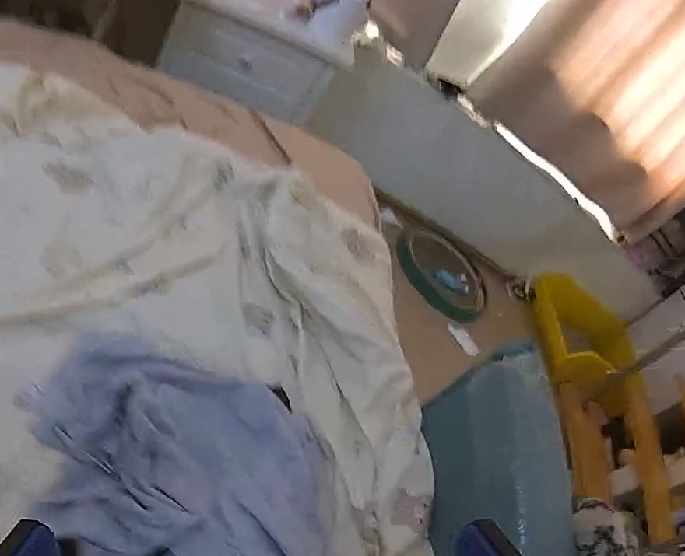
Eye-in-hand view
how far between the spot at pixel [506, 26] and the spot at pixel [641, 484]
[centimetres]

Somewhere around 159.9 centimetres.

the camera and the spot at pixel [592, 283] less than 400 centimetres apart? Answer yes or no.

Yes.

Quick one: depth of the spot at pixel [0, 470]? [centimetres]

The depth is 33.9 centimetres.

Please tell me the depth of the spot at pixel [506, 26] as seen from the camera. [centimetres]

149.0 centimetres, roughly.

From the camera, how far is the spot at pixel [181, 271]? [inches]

23.2 inches or so.

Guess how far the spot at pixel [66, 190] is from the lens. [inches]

Estimated at 22.7 inches.

